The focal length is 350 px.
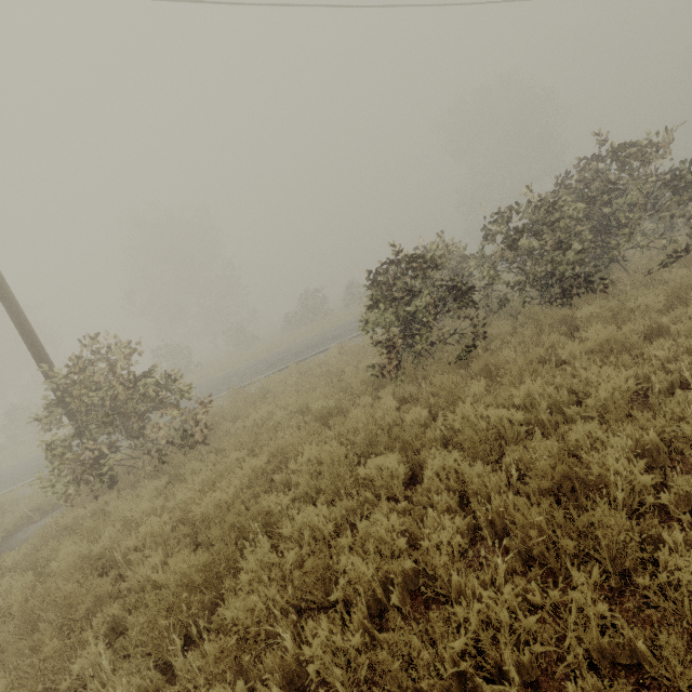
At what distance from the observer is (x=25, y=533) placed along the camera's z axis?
8.61 meters

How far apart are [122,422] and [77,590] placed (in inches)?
180

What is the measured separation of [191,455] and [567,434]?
289 inches

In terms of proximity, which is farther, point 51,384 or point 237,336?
point 237,336

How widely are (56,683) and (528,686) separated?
4362 millimetres

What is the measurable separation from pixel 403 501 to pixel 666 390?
3722 mm

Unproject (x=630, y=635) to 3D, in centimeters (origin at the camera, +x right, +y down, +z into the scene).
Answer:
(178, 181, 216)

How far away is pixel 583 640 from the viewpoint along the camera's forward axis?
233 centimetres

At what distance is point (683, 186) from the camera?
27.1ft

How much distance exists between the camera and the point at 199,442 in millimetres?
8742

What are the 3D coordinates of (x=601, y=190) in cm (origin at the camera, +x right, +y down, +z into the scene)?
(647, -393, 876)

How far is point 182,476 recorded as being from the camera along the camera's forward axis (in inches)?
305

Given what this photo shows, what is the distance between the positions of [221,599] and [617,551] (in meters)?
3.86

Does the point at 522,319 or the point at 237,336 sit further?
the point at 237,336

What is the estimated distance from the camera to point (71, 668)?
3.38 m

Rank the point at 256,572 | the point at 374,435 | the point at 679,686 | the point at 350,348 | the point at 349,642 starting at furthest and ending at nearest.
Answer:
the point at 350,348 > the point at 374,435 > the point at 256,572 > the point at 349,642 > the point at 679,686

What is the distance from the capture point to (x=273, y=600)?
3.54 m

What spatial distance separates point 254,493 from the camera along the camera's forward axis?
5797 millimetres

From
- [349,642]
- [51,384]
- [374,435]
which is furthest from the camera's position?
[51,384]

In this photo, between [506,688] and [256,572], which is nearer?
[506,688]
